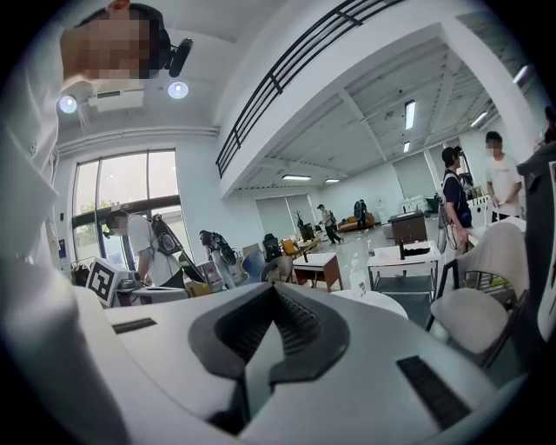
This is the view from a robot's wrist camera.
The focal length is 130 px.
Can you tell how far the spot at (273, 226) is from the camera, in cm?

From the lens, the spot at (273, 226) is about 508.6 cm away.

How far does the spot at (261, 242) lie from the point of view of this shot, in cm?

The spot at (261, 242) sits 461.3 cm from the camera.

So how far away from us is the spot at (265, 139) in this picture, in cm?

In this image, the depth of the spot at (265, 139) is roughly 191.6 cm.

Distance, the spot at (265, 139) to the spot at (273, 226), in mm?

From the spot at (265, 139) to the spot at (273, 226) it is 3528 mm.

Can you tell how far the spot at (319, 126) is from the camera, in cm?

The spot at (319, 126) sits 210.2 cm from the camera.

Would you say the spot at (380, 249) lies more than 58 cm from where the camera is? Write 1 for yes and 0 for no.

1

